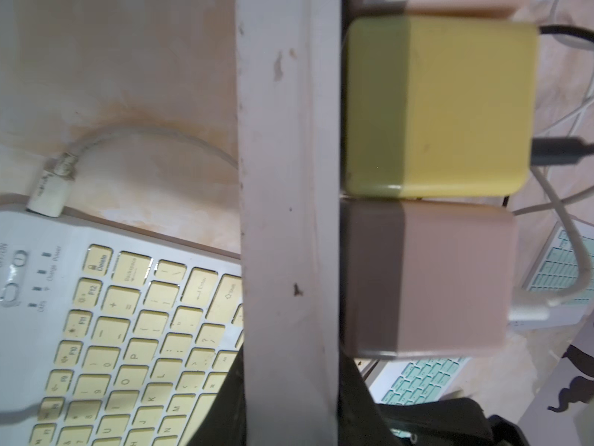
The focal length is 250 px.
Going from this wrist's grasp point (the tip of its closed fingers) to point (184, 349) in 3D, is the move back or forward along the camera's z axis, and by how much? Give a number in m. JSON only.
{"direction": "forward", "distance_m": 0.054}

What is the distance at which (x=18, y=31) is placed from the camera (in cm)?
8.1

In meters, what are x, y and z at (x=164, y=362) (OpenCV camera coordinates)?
(-0.079, 0.077, 0.148)

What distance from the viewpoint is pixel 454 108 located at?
0.060 metres

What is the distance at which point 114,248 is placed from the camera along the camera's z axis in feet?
0.379

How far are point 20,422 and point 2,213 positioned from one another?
0.106 meters

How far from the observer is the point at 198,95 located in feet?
0.360

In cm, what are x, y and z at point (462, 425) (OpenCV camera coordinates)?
(9.0, 10.4, 14.3)

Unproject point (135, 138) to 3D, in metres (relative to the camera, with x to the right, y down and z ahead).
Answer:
(-0.071, -0.035, 0.106)

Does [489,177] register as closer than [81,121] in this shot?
Yes

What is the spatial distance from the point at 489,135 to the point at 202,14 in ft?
0.371

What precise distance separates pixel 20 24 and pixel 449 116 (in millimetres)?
140

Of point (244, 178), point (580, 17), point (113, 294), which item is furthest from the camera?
point (580, 17)

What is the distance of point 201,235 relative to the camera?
133mm

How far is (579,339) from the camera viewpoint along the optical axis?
0.548 metres

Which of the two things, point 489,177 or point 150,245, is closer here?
point 489,177

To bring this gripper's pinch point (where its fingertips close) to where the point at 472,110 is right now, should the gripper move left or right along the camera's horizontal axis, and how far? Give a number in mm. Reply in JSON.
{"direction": "right", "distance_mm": 46}

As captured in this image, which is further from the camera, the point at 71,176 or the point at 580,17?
the point at 580,17

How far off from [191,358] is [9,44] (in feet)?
0.519

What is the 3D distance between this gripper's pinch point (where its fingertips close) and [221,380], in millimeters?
104

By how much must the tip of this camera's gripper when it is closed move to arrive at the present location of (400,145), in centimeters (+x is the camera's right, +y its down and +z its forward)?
(2.8, -6.5, -3.6)

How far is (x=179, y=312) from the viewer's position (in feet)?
0.459

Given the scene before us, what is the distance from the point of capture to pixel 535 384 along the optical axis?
50.9 cm

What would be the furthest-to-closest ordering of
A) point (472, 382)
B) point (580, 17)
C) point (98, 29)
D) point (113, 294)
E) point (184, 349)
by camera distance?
point (472, 382), point (580, 17), point (184, 349), point (113, 294), point (98, 29)

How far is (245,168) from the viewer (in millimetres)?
57
